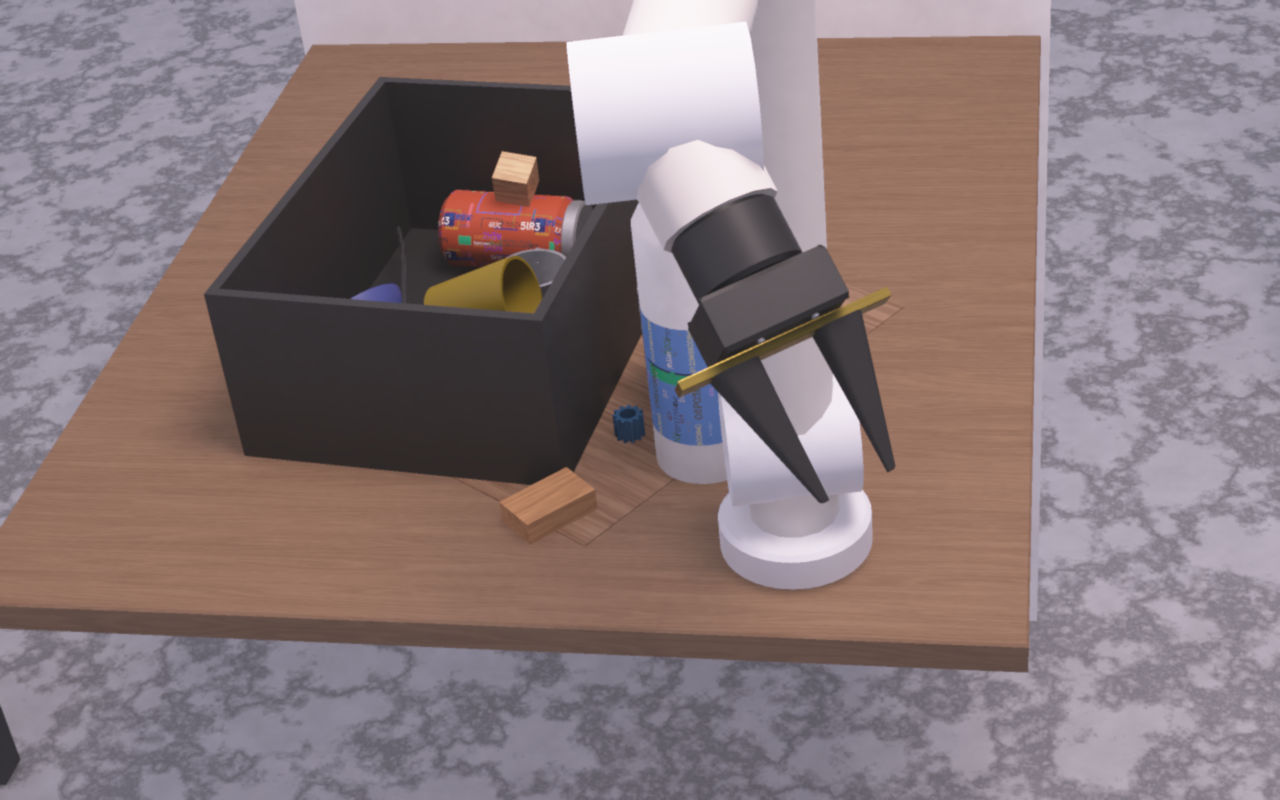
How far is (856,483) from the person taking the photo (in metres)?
1.593

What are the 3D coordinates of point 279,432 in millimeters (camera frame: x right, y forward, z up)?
(-314, 1818, -28)

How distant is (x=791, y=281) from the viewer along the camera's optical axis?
3.726ft

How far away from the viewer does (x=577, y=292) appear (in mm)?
1749

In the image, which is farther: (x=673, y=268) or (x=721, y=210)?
(x=673, y=268)

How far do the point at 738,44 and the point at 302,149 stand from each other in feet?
4.109

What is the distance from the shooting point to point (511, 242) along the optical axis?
2.007 meters

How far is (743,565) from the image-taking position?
64.38 inches

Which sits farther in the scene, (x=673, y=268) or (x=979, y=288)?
(x=979, y=288)

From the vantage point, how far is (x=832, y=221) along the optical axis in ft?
6.836

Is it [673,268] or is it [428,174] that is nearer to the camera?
[673,268]

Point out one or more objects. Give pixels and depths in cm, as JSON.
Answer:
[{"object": "cube", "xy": [515, 179], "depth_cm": 198.4}, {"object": "gear", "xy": [628, 424], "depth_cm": 179.9}]

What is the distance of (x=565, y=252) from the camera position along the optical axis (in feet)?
6.557

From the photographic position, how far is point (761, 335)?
1128mm

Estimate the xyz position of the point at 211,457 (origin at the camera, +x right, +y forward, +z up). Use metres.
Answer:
(-0.380, 1.851, -0.051)

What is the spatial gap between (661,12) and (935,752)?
5.590ft

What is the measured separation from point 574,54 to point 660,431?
2.089 ft

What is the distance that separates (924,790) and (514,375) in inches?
45.97
